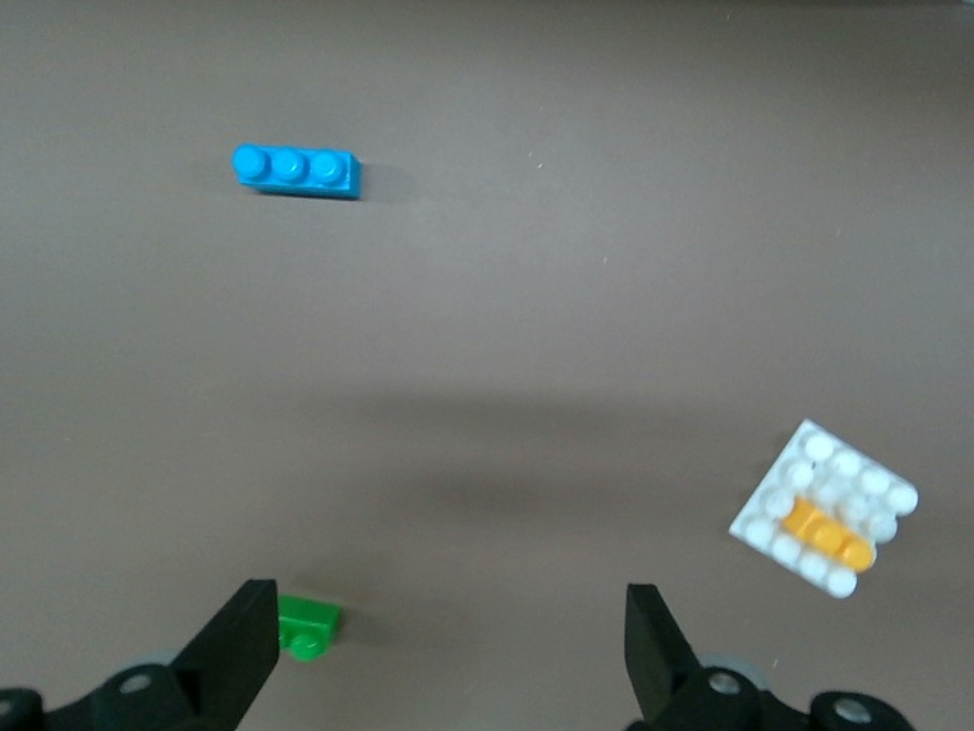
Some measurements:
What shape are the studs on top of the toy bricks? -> Round
How deep is the blue brick at (300, 168) relative to the fingertips, in the gripper's pointing direction? -> 33.0 cm.
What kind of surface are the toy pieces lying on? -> A plain, smooth grey surface
For the next grasp on the green brick at (309, 625), shift left or shift right? -> Left.
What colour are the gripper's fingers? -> Black
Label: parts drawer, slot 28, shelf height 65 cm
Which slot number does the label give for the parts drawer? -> The label gives slot 28.
